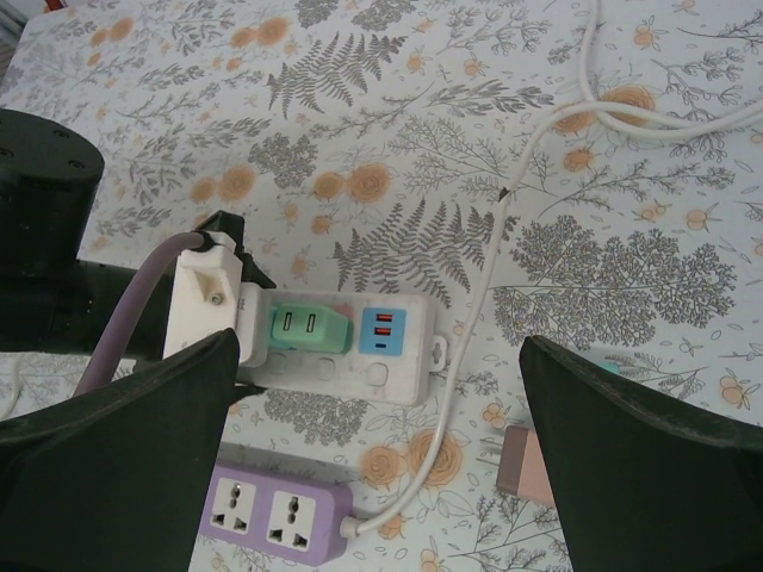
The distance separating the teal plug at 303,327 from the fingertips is 17 cm.
